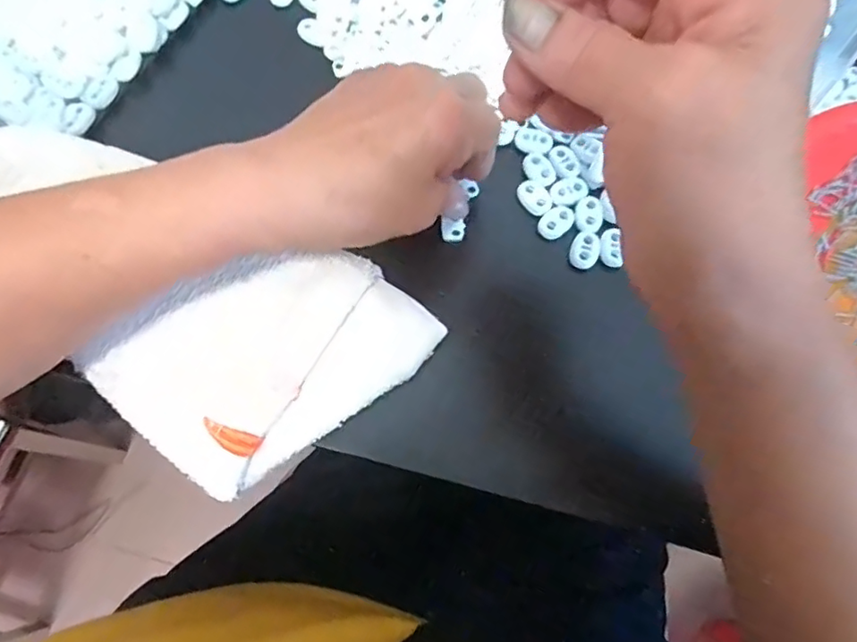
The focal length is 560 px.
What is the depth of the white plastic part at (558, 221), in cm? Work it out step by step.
Edge pixels: (537, 223), (573, 223)
Real span: about 2.0 cm
Span in the image = 573 - 537 = 36 px
Distance from the camera = focal length * real span / span in the image = 560 * 2.0 / 36 = 31.1 cm
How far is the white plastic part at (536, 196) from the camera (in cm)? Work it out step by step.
Edge pixels: (520, 183), (548, 211)
Real span: about 2.2 cm
Span in the image = sqrt((548 - 520)^2 + (211 - 183)^2) = 40 px
Distance from the camera = focal length * real span / span in the image = 560 * 2.2 / 40 = 30.8 cm
